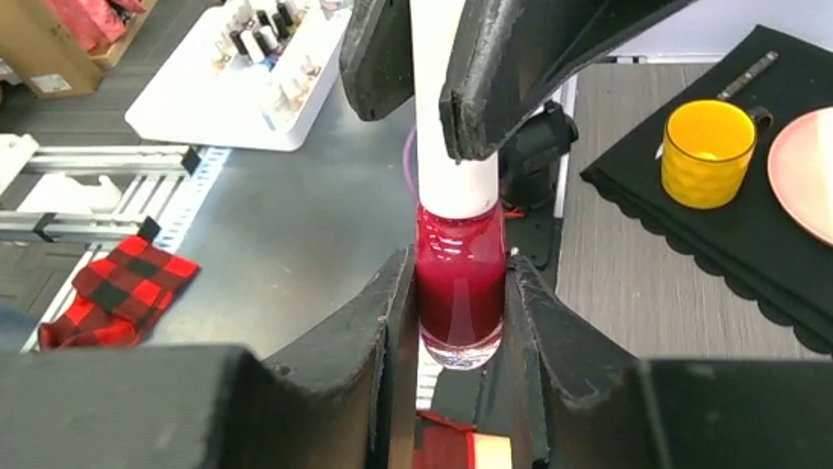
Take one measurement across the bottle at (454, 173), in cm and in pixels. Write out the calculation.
Actual size ≈ 1.6 cm
Opposite edges: (420, 174), (497, 172)
Apparent size = √((497 - 420)² + (174 - 172)²) = 77 px
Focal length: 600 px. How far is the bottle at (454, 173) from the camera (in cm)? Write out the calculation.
Depth = focal length · actual size / apparent size = 600 · 1.6 / 77 = 12.5 cm
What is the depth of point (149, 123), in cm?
81.6
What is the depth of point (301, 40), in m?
0.883
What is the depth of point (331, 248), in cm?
69.0
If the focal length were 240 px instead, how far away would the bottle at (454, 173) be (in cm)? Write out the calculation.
Depth = focal length · actual size / apparent size = 240 · 1.6 / 77 = 5.0 cm
